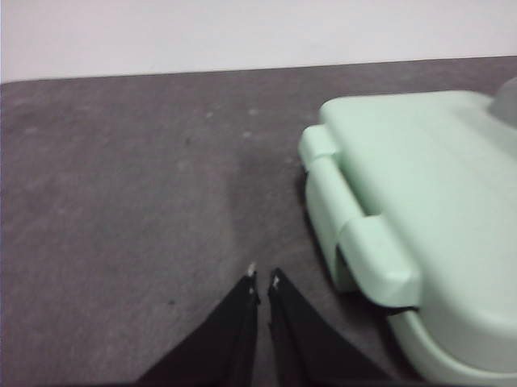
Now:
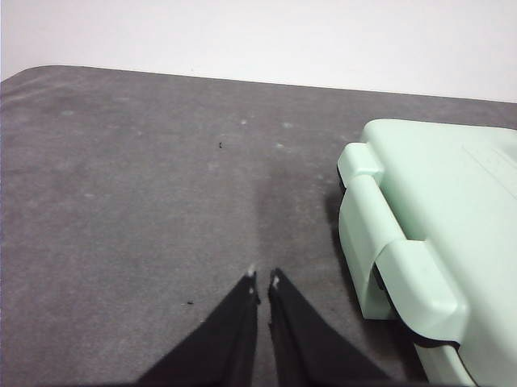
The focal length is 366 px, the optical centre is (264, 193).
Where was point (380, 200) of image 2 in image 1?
[338, 180]
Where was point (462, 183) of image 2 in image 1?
[413, 153]
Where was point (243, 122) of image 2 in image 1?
[209, 114]
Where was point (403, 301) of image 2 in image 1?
[362, 275]
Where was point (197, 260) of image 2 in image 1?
[175, 260]
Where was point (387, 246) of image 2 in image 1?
[345, 225]
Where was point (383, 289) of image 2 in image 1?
[347, 264]
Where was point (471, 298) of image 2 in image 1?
[422, 265]
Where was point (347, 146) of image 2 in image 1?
[306, 130]
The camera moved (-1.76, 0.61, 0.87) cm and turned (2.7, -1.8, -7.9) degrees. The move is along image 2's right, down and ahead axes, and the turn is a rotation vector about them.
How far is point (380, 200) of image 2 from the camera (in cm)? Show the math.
Same point in image 1: (338, 180)
Lens distortion: small
With the camera's turn undone = (338, 180) rotated by (-2.7, 1.8, 7.9) degrees = (350, 208)
Disparity in x = 350 − 380 = -30 px
Pixels from centre = 350 − 264 = 86 px
Depth = (focal length × move right − pixels from centre × move ahead) ÷ disparity = (366 × (-1.76) − 86 × 0.87) ÷ (-30) = (-644.16 − 74.82) ÷ (-30) = -718.98 ÷ (-30) = 24.0 cm
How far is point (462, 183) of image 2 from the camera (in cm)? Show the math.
Same point in image 1: (413, 153)
Lens distortion: small
With the camera's turn undone = (413, 153) rotated by (-2.7, 1.8, 7.9) degrees = (429, 192)
Disparity in x = 429 − 462 = -33 px
Pixels from centre = 429 − 264 = 165 px
Depth = (focal length × move right − pixels from centre × move ahead) ÷ disparity = (366 × (-1.76) − 165 × 0.87) ÷ (-33) = (-644.16 − 143.55) ÷ (-33) = -787.71 ÷ (-33) = 23.9 cm
